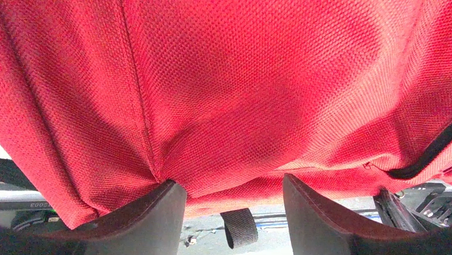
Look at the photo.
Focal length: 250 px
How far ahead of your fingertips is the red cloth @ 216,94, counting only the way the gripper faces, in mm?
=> Roughly 7 mm.
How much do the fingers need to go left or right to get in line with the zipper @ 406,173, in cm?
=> Just about 11.3 cm to the right.
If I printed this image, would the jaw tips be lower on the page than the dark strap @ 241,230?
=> No.
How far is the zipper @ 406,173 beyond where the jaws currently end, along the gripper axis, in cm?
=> That'd be 1.1 cm.
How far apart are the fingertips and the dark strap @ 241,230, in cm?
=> Around 9.2 cm to the dark strap @ 241,230.
